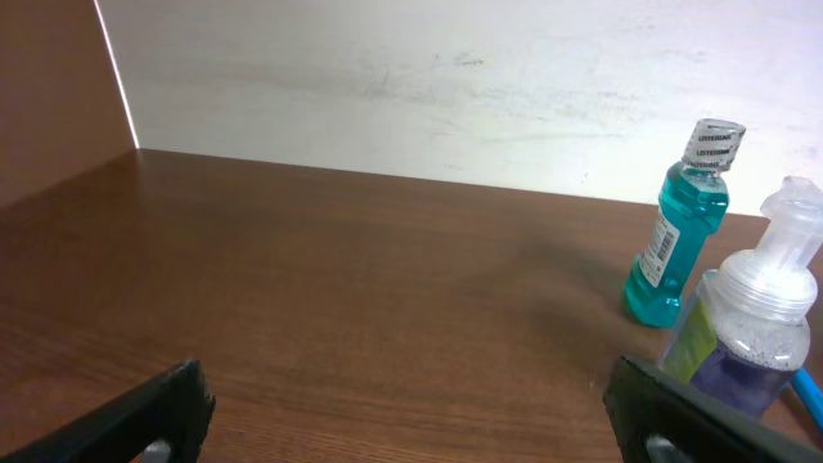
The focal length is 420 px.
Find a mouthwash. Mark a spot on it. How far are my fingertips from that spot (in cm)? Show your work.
Where the fingertips would meet: pixel (407, 380), depth ≈ 9.5 cm
Mouthwash: pixel (680, 224), depth ≈ 32.5 cm
Ahead = object depth - fingertip depth = 32.5 - 9.5 = 23.0 cm
Right of the fingertips ≈ 21.2 cm
Down from the fingertips ≈ -4.0 cm
Distance = sqrt(ahead^2 + right^2 + down^2) = sqrt(23.0^2 + 21.2^2 + (-4.0)^2) = 31.5 cm
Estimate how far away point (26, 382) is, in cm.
29.1
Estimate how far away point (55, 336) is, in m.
0.33
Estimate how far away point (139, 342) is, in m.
0.33
